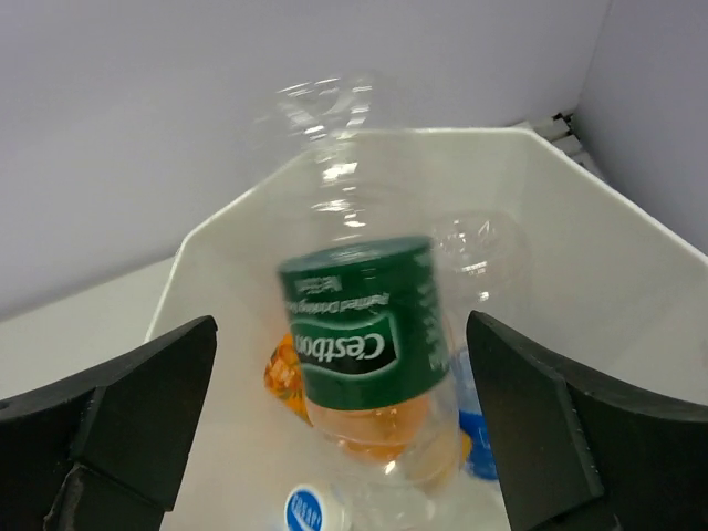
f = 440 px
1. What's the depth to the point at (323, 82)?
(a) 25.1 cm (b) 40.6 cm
b
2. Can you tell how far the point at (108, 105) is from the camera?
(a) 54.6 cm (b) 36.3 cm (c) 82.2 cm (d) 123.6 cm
b
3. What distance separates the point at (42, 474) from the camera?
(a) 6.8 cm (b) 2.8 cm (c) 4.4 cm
a
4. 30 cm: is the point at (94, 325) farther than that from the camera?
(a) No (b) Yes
b
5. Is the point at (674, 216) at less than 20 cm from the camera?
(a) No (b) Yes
a
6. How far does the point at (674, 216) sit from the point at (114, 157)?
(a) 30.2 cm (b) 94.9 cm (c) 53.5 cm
c
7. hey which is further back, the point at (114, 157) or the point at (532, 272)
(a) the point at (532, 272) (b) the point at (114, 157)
b
